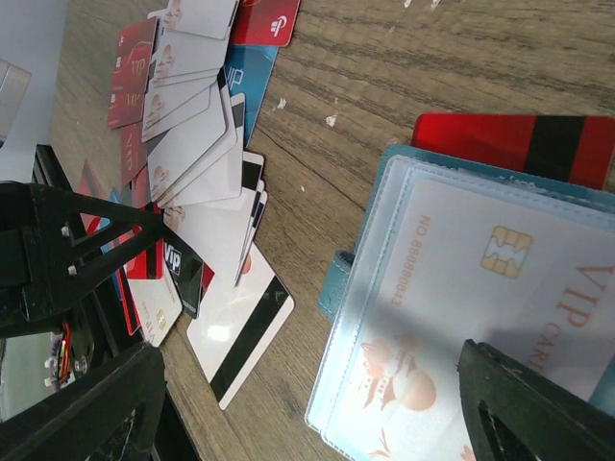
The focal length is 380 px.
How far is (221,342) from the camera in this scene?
7.90 inches

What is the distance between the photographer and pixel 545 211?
83mm

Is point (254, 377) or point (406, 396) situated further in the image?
point (254, 377)

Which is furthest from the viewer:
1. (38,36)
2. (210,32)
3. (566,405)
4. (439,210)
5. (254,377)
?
(38,36)

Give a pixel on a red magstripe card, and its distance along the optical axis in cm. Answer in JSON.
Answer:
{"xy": [518, 144], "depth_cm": 10.2}

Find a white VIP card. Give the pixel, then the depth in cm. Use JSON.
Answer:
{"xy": [481, 279], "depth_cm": 9.1}

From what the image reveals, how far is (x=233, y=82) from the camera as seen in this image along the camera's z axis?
19.7 centimetres

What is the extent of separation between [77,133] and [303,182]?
1.186ft

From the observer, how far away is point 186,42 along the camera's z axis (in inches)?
8.94

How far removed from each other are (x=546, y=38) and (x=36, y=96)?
637mm

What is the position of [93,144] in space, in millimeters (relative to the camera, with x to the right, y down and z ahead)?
(-208, -84, 365)

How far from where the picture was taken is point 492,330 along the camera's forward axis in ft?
0.296

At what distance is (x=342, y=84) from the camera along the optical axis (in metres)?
0.147

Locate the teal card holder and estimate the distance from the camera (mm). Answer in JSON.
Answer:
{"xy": [337, 274], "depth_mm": 132}

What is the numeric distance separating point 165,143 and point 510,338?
222 millimetres

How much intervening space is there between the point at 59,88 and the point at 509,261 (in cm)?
56.0

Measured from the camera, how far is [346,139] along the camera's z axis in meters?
0.145

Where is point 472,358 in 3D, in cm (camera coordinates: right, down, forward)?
(4.0, 3.1, 8.9)

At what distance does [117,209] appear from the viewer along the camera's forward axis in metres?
0.217

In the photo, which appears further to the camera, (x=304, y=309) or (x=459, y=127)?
(x=304, y=309)
